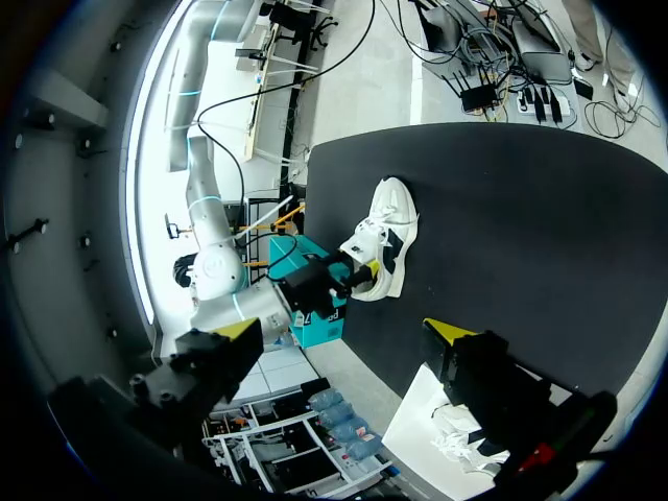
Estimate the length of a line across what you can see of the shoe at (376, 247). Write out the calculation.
Actual size ≈ 28.1 cm
Opposite edges: (362, 300), (396, 179)
Size in pixels = √((396 - 362)² + (300 - 179)²) = 126 px
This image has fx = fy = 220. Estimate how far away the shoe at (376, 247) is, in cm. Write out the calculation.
Depth = focal length · actual size / size in pixels = 220 · 28.1 / 126 = 49.1 cm
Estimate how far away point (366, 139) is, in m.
0.577
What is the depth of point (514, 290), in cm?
27.7
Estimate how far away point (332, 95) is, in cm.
215.8
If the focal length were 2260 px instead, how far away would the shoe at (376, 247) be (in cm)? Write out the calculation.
Depth = focal length · actual size / size in pixels = 2260 · 28.1 / 126 = 504.0 cm
